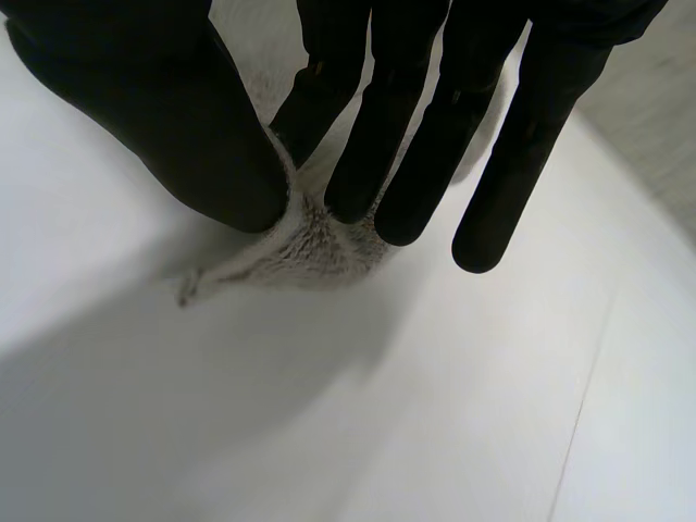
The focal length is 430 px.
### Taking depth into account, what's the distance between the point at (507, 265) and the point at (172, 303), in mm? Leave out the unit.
203

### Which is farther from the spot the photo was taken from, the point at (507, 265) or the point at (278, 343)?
point at (507, 265)

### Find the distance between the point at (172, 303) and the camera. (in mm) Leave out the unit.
151

